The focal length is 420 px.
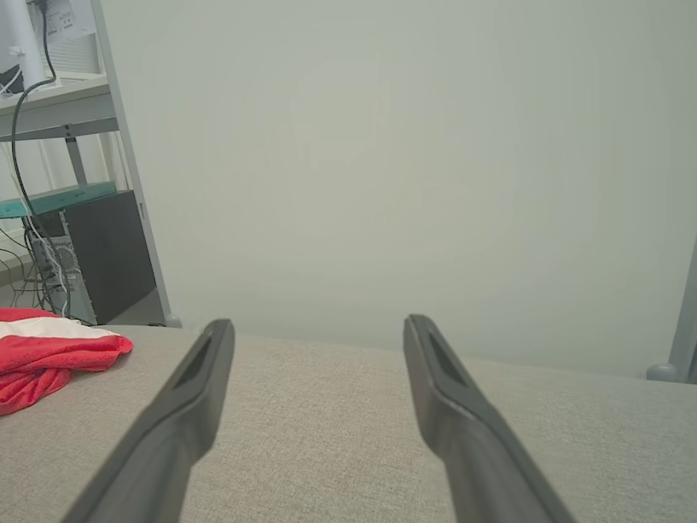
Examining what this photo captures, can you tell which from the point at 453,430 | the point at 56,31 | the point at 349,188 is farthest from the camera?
the point at 56,31

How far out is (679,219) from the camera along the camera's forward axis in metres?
0.575

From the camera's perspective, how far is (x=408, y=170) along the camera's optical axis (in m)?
0.664

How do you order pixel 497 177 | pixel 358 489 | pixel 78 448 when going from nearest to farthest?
pixel 358 489 → pixel 78 448 → pixel 497 177

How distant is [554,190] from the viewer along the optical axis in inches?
24.05

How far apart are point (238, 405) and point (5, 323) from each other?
0.294 m

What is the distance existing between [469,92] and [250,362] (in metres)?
0.465

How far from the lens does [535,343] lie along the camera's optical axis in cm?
67.9

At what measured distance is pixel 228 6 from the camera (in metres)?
0.676

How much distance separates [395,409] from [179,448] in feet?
0.977

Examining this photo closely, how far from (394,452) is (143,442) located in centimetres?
26.1

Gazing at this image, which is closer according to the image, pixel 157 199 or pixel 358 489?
pixel 358 489

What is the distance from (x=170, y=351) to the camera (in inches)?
19.05

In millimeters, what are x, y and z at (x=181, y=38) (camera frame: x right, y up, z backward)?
(-284, 377, -717)

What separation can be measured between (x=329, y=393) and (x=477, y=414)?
1.027 ft

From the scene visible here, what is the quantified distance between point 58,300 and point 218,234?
1013mm

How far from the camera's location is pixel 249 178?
0.754 meters

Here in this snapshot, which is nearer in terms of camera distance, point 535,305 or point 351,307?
point 535,305

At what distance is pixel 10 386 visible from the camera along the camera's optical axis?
1.223 ft

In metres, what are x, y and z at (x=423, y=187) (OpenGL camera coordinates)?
(0.112, 0.112, -0.664)

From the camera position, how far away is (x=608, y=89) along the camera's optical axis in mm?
560

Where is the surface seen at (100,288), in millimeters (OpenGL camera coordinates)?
(-921, -100, -1486)

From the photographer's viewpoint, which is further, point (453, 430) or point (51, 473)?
point (51, 473)
